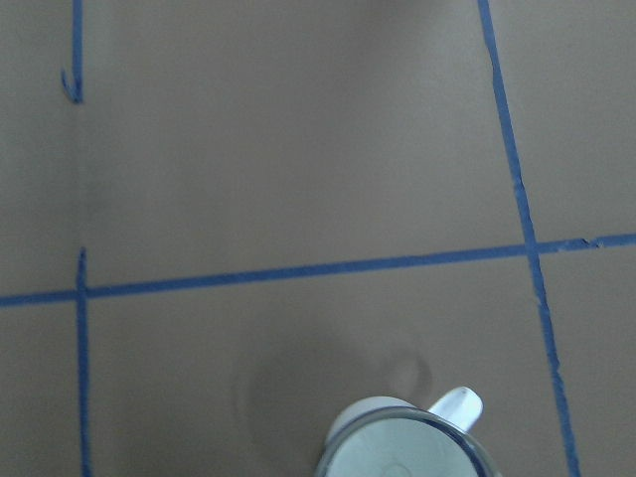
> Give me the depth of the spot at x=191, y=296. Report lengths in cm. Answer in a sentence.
The depth at the spot at x=191, y=296 is 40.4 cm.
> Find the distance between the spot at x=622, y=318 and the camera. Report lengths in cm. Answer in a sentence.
In this image, the depth of the spot at x=622, y=318 is roughly 39.1 cm.
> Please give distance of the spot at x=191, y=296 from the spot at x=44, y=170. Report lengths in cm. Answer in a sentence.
Measured in 3D, the distance from the spot at x=191, y=296 to the spot at x=44, y=170 is 18.6 cm.
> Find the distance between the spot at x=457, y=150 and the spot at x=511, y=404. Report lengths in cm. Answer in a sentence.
Taking depth into account, the spot at x=457, y=150 and the spot at x=511, y=404 are 22.4 cm apart.
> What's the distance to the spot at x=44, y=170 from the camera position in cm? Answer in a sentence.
In camera coordinates, the spot at x=44, y=170 has a depth of 42.9 cm.
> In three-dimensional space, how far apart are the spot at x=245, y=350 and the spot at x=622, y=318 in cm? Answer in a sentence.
In the real scene, the spot at x=245, y=350 and the spot at x=622, y=318 are separated by 32.2 cm, point to point.
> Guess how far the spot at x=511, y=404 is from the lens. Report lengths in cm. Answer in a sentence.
The camera sees the spot at x=511, y=404 at a depth of 38.0 cm.
